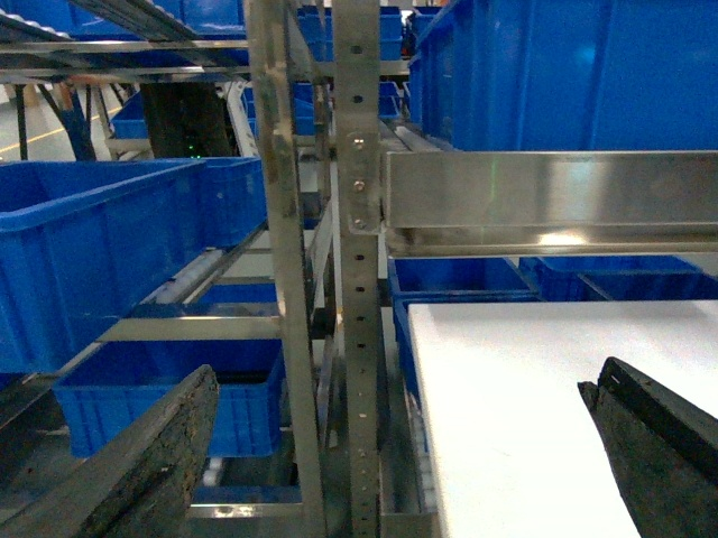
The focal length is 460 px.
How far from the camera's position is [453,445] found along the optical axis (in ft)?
1.19

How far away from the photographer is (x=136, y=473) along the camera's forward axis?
0.230 ft

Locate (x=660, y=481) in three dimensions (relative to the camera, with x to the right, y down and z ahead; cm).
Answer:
(5.3, 3.7, 8.3)

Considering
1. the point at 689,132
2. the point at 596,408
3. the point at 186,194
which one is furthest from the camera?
the point at 186,194

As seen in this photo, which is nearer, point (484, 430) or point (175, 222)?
point (484, 430)

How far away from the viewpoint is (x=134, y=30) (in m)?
0.65

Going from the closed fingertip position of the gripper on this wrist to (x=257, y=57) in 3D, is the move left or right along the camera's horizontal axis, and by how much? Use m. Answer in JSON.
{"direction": "left", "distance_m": 0.125}

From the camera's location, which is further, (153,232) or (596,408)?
(153,232)

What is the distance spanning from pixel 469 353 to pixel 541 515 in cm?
17.4

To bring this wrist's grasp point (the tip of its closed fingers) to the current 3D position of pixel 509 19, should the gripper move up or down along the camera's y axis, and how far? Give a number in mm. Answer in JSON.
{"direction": "up", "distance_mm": 244}

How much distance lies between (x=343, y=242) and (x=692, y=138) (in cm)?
38.8

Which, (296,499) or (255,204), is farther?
(255,204)

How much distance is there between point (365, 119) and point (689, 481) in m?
0.50

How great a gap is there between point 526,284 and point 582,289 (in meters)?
0.17

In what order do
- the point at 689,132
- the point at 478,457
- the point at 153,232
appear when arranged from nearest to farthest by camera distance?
the point at 478,457, the point at 689,132, the point at 153,232

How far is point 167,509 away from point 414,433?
0.77 m

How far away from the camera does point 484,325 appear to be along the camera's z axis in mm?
503

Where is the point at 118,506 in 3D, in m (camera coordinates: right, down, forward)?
(-0.037, 0.033, 0.066)

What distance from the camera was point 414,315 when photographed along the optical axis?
51.7 centimetres

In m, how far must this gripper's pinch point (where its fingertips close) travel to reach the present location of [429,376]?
0.34

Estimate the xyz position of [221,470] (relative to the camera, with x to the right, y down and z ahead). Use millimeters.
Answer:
(-333, 426, 1019)

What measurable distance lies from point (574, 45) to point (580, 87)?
0.04 meters

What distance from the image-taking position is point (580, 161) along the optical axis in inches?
16.44

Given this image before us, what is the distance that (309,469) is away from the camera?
2.557 feet

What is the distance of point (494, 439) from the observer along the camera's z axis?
36.7 cm

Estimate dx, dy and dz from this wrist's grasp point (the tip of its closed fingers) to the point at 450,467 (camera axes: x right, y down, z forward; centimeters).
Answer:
(5.2, 11.9, 24.3)

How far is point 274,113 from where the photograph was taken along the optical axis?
0.50 meters
